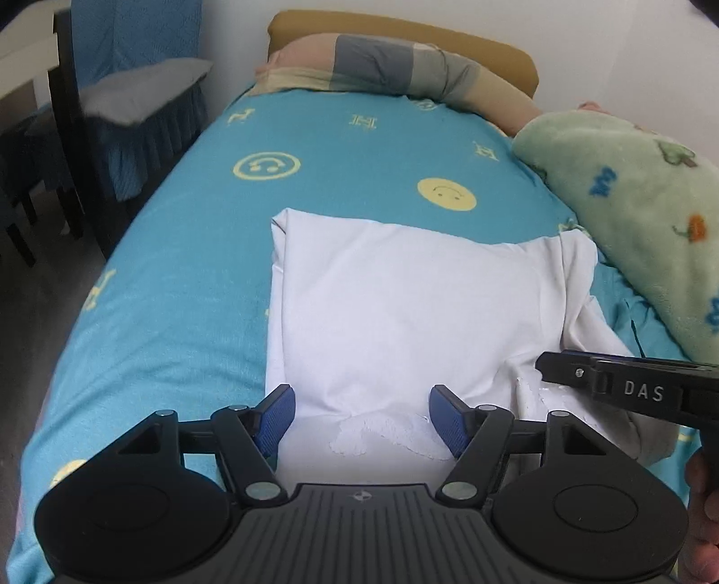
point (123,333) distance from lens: 19.0 cm
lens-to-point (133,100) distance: 47.3 cm
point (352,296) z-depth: 17.1 cm
